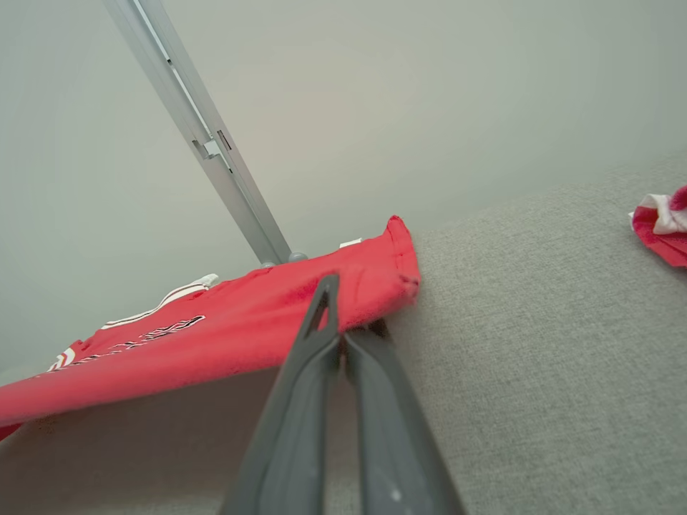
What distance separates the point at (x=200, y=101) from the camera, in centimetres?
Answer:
56.2
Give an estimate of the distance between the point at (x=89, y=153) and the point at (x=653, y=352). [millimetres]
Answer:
782
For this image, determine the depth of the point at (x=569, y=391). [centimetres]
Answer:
17.1
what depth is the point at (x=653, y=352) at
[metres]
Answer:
0.172
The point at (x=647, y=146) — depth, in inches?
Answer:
23.0
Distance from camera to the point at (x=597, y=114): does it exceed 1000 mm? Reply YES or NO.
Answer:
NO
